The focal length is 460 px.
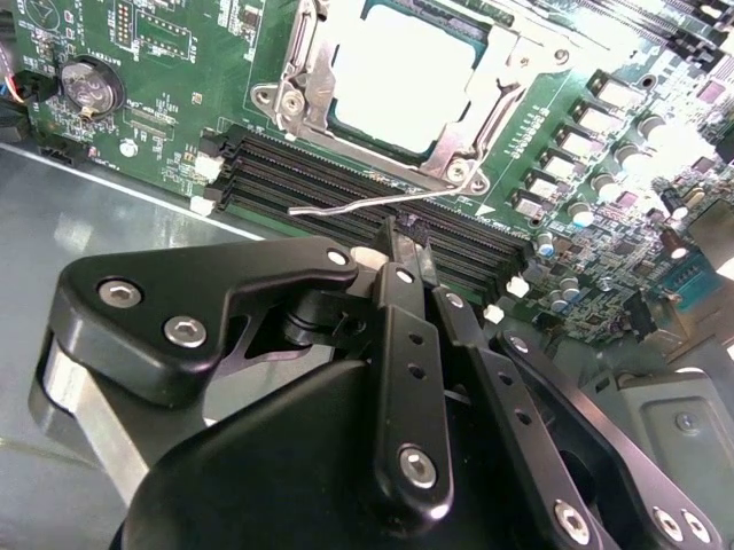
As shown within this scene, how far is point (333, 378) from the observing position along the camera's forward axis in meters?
0.083

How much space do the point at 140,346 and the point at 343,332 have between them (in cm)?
5.3

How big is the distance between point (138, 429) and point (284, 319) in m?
0.047

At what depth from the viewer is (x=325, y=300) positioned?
10.9 centimetres

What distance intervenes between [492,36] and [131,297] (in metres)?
0.135

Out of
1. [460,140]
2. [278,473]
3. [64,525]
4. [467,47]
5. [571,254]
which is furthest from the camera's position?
[571,254]

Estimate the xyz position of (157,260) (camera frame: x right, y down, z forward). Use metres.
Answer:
(-0.039, -0.002, 0.084)

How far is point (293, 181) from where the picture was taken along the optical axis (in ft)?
0.652

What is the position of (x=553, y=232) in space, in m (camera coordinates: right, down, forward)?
(0.084, -0.018, 0.203)

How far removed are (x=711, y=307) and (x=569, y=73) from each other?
4.84 inches

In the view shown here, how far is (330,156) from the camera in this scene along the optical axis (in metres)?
0.190

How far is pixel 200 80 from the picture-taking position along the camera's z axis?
0.176 m

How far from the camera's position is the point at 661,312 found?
210 millimetres

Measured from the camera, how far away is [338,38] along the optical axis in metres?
0.153

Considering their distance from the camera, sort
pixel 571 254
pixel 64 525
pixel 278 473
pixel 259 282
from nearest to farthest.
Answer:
pixel 278 473
pixel 259 282
pixel 64 525
pixel 571 254

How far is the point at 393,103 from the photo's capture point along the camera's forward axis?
0.164m

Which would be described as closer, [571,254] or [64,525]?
[64,525]

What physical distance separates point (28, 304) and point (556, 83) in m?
0.201

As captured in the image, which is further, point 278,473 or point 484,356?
point 484,356

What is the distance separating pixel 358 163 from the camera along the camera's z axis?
7.47 inches

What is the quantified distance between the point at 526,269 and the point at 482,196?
0.037 meters

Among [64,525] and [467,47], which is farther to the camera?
[467,47]

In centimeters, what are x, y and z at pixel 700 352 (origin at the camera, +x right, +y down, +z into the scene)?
(14.6, 3.5, 19.5)
